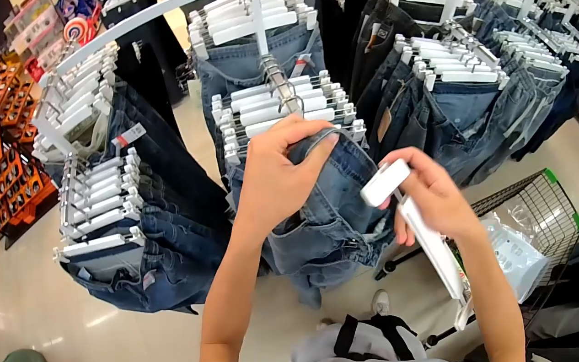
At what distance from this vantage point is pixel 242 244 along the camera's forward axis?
281 millimetres

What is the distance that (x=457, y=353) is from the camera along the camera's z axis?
1.07 meters

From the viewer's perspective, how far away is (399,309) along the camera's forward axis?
1338mm

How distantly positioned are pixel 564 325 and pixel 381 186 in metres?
1.35

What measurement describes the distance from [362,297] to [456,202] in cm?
139.0

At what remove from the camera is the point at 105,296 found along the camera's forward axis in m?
0.64

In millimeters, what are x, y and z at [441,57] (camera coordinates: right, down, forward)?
(437, -386, 692)

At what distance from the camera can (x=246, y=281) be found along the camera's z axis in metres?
0.31

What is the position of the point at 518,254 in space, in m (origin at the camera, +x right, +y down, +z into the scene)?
(1.015, 0.317, 0.912)

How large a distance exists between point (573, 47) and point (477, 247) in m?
1.53

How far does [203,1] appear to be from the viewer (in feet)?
2.29

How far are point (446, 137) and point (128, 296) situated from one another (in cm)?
111.9

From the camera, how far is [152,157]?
71.9cm

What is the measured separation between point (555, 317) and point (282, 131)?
1461 mm

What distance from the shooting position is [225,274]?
0.31m

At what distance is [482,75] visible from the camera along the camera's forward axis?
0.64 metres

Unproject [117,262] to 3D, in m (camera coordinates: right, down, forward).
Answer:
(-0.464, 0.198, 0.614)
